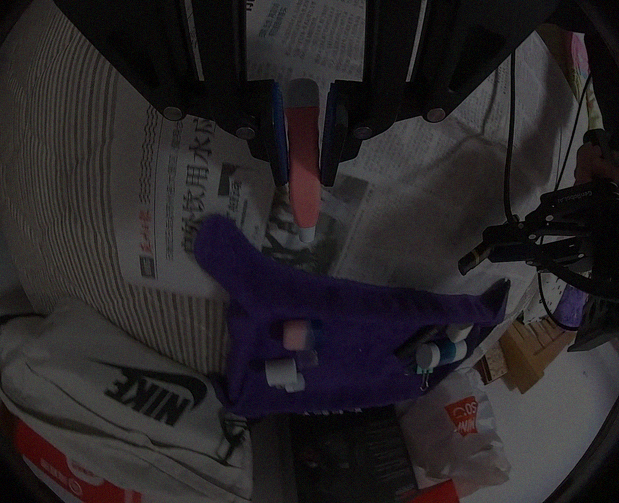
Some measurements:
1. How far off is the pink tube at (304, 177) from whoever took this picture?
11.6 centimetres
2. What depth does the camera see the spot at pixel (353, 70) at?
11.2 centimetres
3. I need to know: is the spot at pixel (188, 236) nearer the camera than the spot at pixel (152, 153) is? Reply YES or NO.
NO
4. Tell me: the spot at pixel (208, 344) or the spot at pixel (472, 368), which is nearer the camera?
the spot at pixel (208, 344)
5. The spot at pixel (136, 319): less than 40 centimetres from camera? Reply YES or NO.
YES
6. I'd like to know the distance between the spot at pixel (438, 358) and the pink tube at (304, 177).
28.3 centimetres
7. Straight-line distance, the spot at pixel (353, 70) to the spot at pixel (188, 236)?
15.4 centimetres
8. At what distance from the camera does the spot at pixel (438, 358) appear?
24.4 centimetres
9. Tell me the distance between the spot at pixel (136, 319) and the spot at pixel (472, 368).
63.8 centimetres
